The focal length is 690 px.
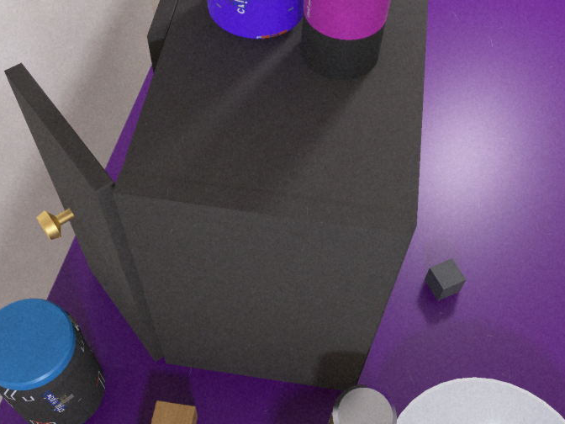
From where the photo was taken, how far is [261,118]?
491 mm

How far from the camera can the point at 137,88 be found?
5.771 ft

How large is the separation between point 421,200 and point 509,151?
5.69 inches

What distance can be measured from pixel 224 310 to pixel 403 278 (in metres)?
0.27

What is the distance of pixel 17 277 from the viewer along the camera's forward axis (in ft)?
4.28

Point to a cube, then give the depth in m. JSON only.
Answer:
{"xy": [445, 279], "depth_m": 0.751}

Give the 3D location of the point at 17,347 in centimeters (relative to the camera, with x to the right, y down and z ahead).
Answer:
(-22.3, 11.3, 58.2)

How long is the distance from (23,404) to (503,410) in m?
0.45

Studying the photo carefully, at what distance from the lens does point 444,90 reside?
93.8 centimetres

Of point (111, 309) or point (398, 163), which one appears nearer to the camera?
point (398, 163)

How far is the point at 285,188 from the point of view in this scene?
459mm

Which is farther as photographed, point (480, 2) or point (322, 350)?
point (480, 2)

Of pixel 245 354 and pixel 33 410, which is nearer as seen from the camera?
pixel 33 410

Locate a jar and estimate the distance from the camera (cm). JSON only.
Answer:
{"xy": [41, 363], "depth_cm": 57.6}

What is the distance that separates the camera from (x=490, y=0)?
1039mm

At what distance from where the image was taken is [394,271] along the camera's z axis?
485 mm

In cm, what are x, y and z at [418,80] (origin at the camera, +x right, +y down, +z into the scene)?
(10.1, -9.8, 51.5)

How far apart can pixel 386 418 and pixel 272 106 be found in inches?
10.58

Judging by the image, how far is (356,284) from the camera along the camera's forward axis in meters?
0.51
